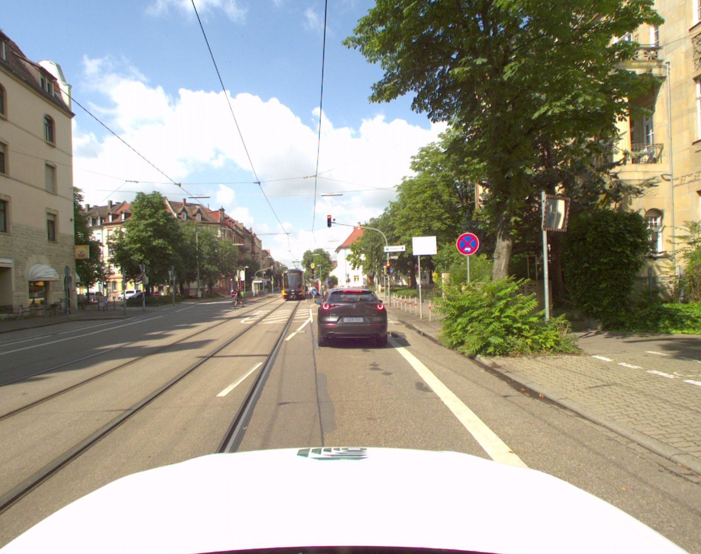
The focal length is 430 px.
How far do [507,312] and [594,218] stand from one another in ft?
16.4

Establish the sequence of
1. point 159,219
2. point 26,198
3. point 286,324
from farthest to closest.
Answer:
point 159,219 → point 26,198 → point 286,324

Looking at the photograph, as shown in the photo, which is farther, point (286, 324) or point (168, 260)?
point (168, 260)

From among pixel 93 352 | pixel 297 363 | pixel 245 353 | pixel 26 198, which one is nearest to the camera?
pixel 297 363

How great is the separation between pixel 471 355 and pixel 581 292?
15.9 feet

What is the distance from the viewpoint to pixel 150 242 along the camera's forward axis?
1888 inches

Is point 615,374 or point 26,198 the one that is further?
point 26,198

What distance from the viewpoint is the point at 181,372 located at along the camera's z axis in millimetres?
7732

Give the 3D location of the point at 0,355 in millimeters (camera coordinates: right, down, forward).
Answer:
(-9717, 2154, 11266)

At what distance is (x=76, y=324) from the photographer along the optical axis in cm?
2298

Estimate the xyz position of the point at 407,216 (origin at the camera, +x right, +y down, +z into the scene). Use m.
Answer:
(4.97, -5.29, 38.91)

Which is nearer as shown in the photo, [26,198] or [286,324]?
[286,324]

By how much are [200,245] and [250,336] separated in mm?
59579

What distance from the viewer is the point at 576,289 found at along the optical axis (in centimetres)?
1267

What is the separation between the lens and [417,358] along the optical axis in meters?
9.25

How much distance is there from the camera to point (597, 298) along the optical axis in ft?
39.3

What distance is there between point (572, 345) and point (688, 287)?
7304 mm

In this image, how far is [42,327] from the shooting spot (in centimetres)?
2114

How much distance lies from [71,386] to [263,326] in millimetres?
9964

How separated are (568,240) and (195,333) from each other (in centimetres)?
1225

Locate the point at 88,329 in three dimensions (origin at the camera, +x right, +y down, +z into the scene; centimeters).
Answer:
(-1281, 253, 2007)

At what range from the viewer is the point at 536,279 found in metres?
15.5

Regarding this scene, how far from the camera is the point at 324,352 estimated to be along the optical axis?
999cm
